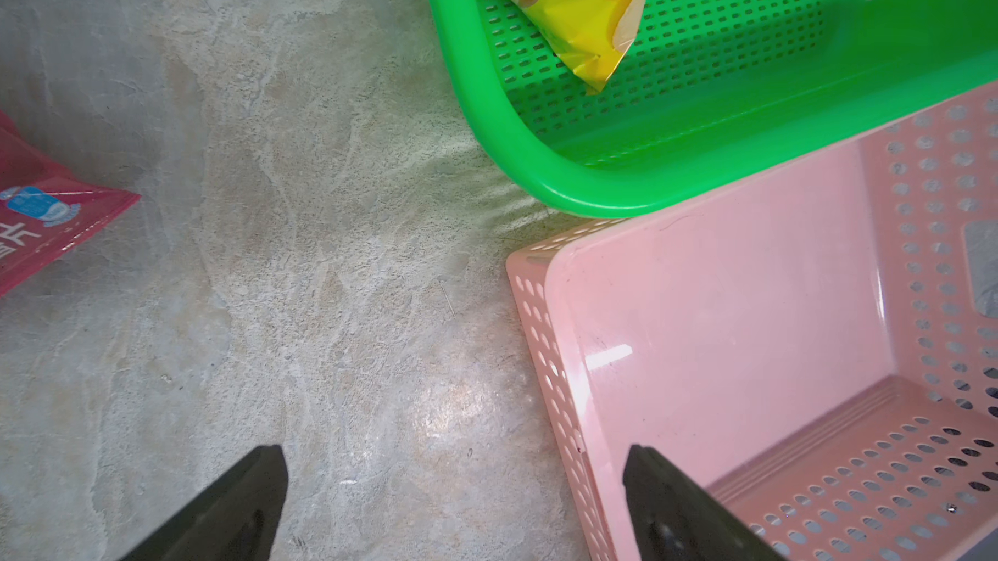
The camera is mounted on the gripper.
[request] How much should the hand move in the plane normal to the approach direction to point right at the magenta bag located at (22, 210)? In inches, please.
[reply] The in-plane displacement from the gripper axis to the magenta bag located at (22, 210) amounts to 6.2 inches to the left and 1.6 inches up.
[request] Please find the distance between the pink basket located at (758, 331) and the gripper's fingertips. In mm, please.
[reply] Distance is 289 millimeters.
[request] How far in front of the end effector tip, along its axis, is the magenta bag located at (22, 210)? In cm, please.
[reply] 6.1 centimeters more.
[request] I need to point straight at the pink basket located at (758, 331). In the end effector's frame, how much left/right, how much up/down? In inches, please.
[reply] The sideways and vertical offset from the gripper's axis to the pink basket located at (758, 331) is 8.9 inches to the right and 3.5 inches down.
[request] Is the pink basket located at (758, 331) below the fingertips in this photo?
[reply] No.
